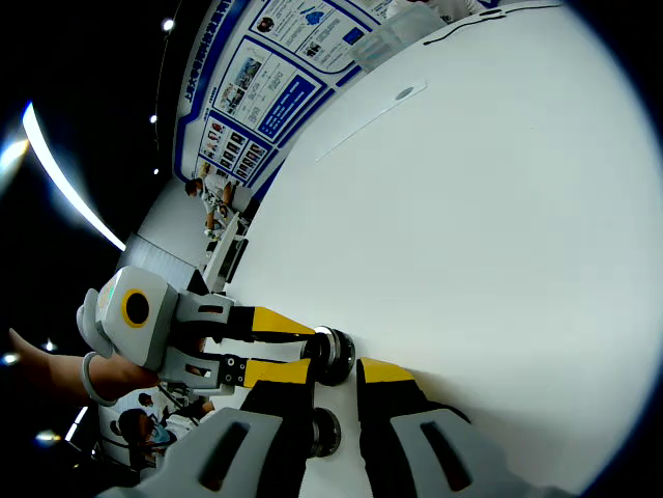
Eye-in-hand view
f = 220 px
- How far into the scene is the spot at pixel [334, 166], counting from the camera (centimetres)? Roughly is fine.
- The depth is 36 centimetres.
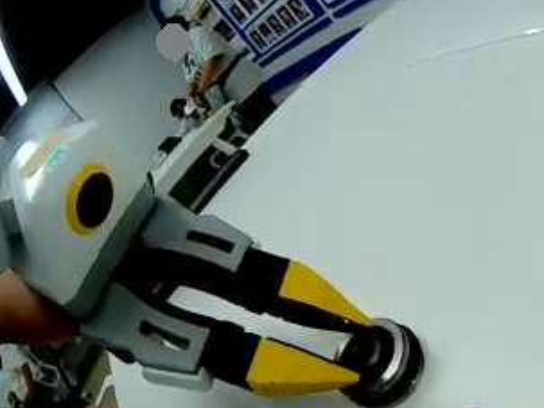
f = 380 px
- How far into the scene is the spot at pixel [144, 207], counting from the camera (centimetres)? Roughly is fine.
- The depth is 18 centimetres.
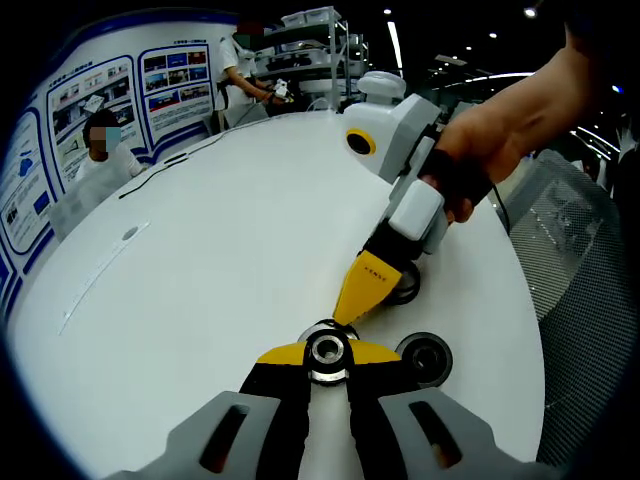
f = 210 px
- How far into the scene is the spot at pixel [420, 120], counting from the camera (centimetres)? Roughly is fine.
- The depth is 12 centimetres.
